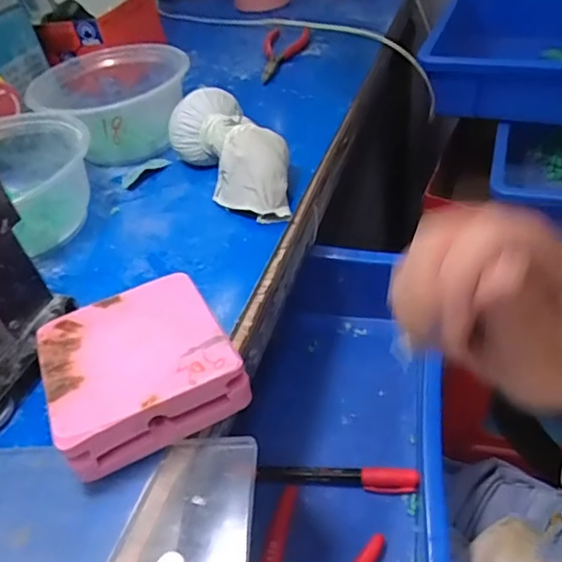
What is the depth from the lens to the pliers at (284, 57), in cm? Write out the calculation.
Opposite edges: (261, 76), (310, 32)
Physical span parallel to the image plane ≈ 7.3 cm
Span in the image = √((310 − 261)² + (76 − 32)²) = 66 px
Focal length ≈ 540 px
Distance = focal length × physical span / span in the image = 540 × 7.3 / 66 = 59.7 cm
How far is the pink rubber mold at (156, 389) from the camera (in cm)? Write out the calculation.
Opposite edges: (52, 442), (237, 353)
Physical span parallel to the image plane ≈ 10.6 cm
Span in the image = √((237 − 52)² + (442 − 353)²) = 205 px
Distance = focal length × physical span / span in the image = 540 × 10.6 / 205 = 27.9 cm
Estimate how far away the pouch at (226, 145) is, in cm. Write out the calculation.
Opposite edges: (170, 114), (291, 215)
Physical span parallel to the image plane ≈ 12.0 cm
Span in the image = √((291 − 170)² + (215 − 114)²) = 158 px
Distance = focal length × physical span / span in the image = 540 × 12.0 / 158 = 41.0 cm
